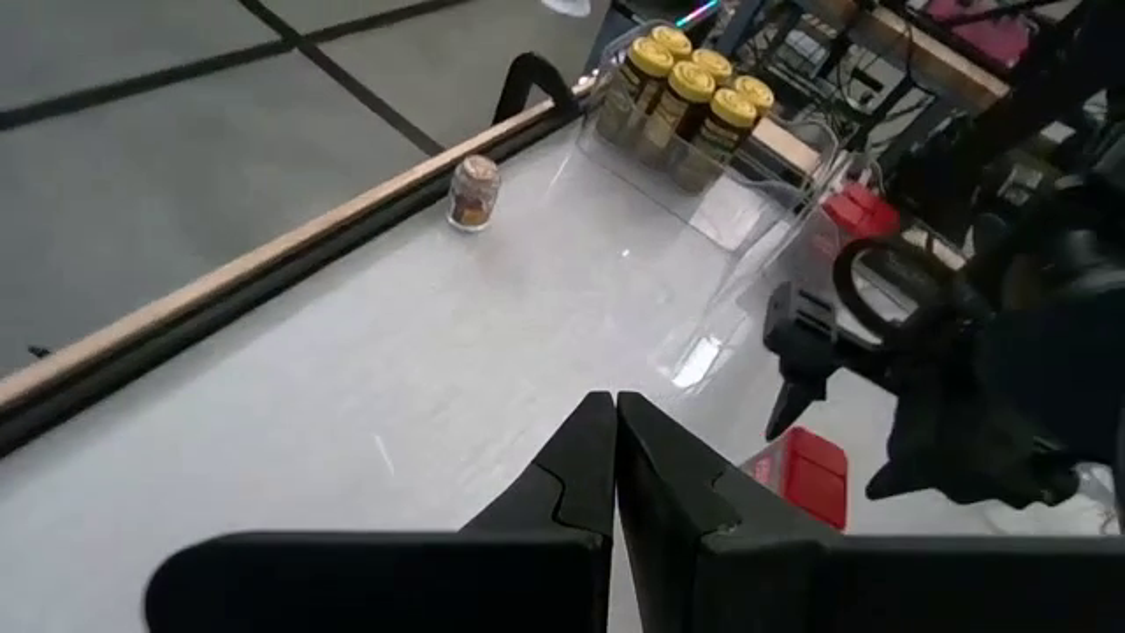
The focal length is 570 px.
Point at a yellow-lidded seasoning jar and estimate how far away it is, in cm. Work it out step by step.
Position in the image: (677, 116)
Edge pixels: (652, 166), (701, 69)
Size in the image = sqrt((701 - 652)^2 + (166 - 69)^2) = 109 px
Actual size ≈ 11.1 cm
Depth = focal length * actual size / size in the image = 570 * 11.1 / 109 = 58.0 cm
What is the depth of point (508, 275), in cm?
50.2
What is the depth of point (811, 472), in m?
0.38
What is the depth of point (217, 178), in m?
1.52
